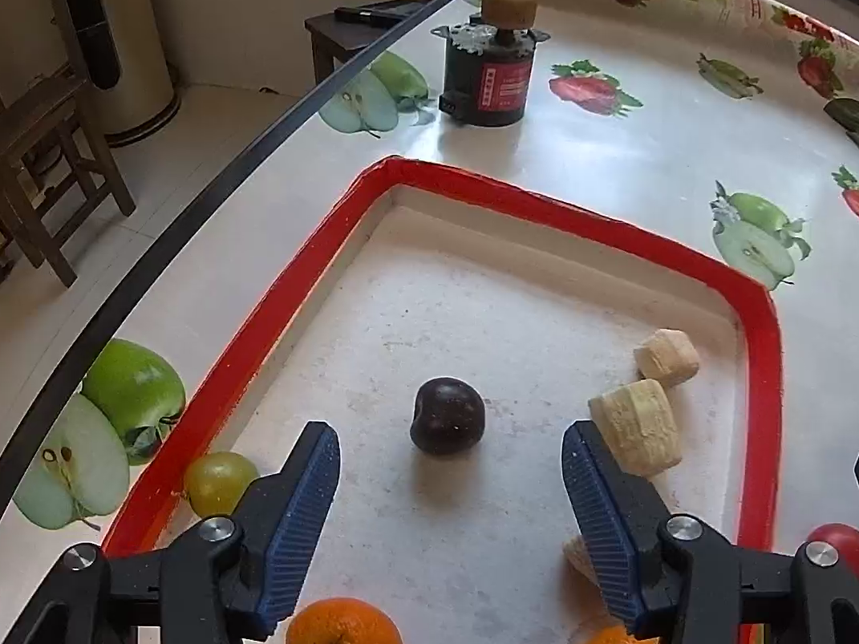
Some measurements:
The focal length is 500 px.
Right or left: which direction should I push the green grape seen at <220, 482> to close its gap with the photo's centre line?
Right
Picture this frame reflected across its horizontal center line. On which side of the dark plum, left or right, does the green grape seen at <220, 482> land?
Left
